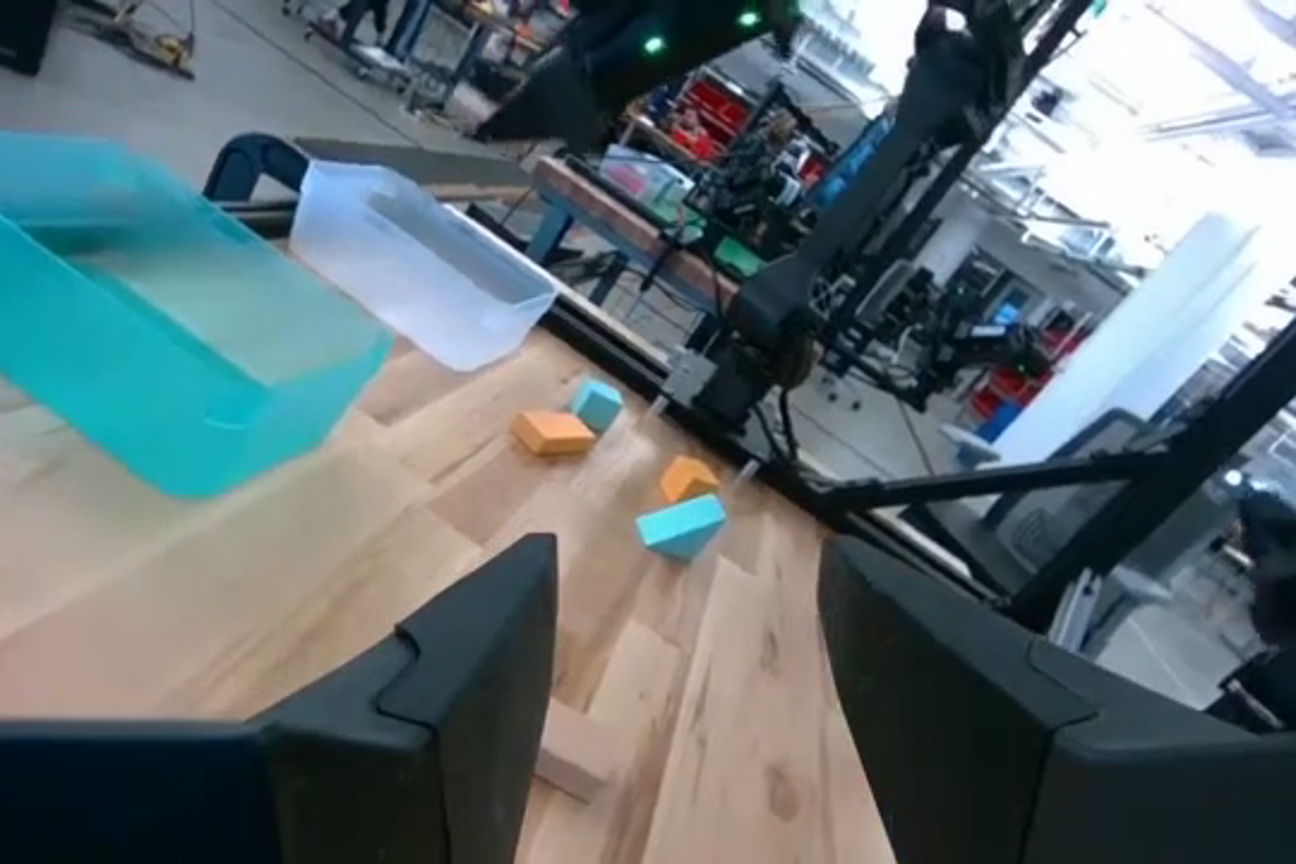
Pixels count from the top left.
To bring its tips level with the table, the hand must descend 19cm.
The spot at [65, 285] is 6cm above the table.
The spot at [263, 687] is 0cm above the table.
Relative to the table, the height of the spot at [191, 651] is 0cm.
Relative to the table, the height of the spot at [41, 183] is 4cm.
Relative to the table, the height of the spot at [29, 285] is 5cm.
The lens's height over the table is 24cm.
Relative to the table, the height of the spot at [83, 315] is 5cm.
